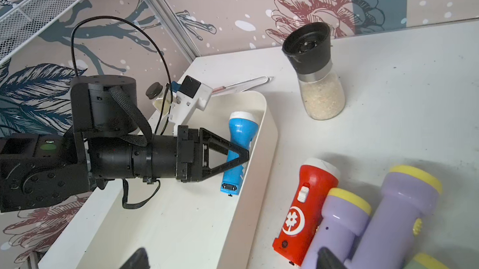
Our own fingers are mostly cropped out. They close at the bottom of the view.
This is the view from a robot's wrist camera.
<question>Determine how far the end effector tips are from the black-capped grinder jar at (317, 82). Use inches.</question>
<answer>10.9 in</answer>
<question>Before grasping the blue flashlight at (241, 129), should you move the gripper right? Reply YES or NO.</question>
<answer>YES</answer>
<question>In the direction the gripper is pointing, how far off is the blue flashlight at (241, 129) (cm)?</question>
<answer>23.4 cm</answer>
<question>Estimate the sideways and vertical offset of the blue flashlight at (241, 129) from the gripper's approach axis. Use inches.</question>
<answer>right by 0.5 in / down by 2.1 in</answer>
